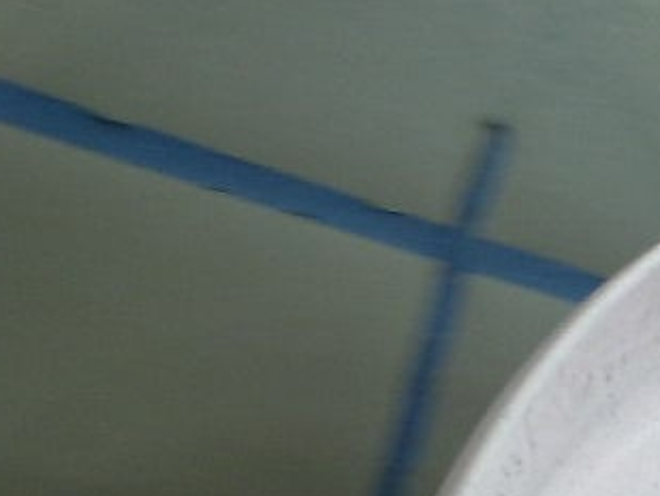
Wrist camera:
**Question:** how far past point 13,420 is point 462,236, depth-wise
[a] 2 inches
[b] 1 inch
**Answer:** a

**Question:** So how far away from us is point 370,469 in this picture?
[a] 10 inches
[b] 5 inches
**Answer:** a

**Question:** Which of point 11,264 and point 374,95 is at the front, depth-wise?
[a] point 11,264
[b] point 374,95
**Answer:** a

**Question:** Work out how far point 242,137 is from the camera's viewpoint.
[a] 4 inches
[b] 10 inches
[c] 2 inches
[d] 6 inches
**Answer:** b

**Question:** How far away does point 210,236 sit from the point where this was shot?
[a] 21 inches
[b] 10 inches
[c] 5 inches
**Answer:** b

